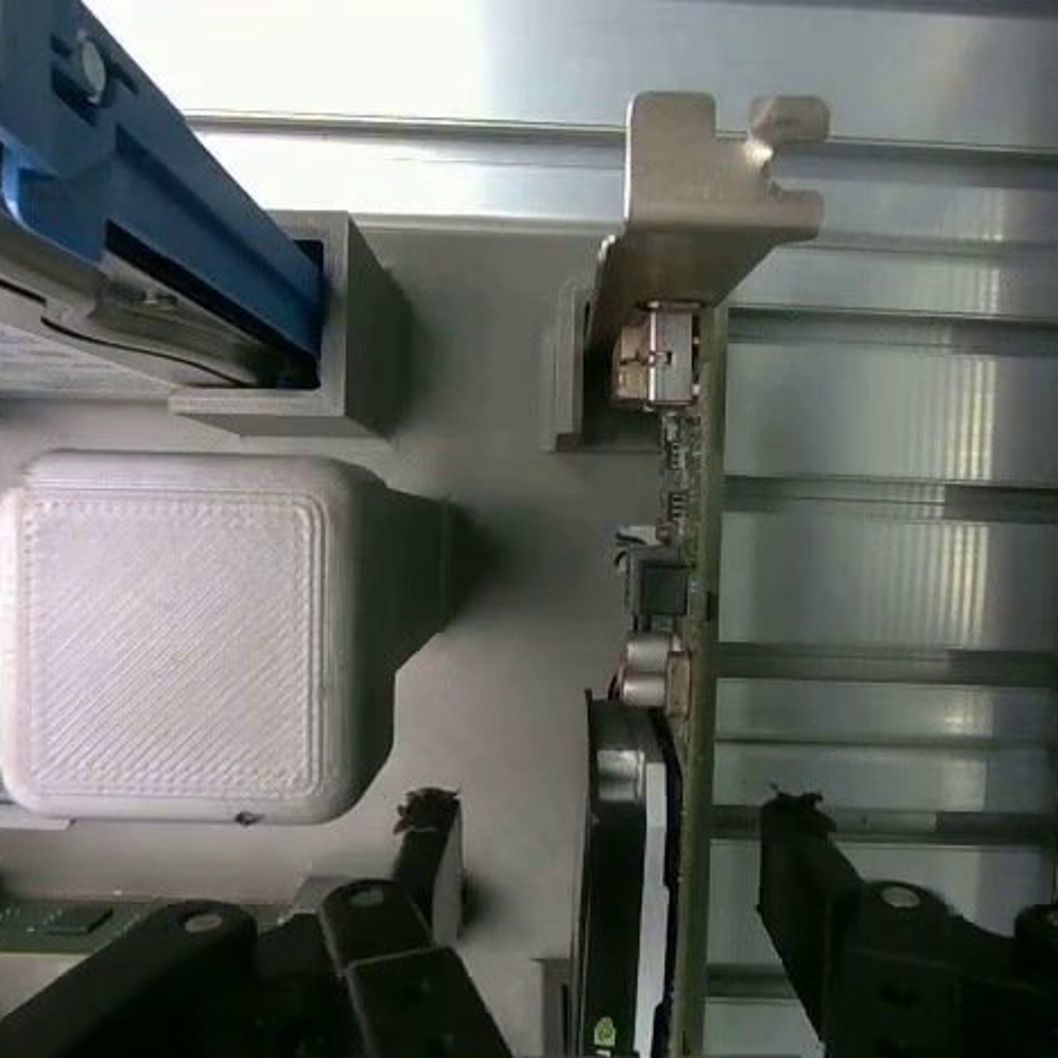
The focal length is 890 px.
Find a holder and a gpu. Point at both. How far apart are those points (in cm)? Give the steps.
Holder: pixel (170, 636), depth ≈ 6.5 cm
Gpu: pixel (683, 656), depth ≈ 12.9 cm
Offset across the image ≈ 4.7 cm
Depth offset = 12.9 − 6.5 = 6.4 cm
Straight-line distance = √(offset across the image² + depth offset²) = √(4.7² + 6.4²) = 7.9 cm
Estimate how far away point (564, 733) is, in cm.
20.8
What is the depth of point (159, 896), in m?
0.207
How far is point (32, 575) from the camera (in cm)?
6.5
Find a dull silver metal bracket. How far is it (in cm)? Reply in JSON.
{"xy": [710, 184], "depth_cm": 8.5}
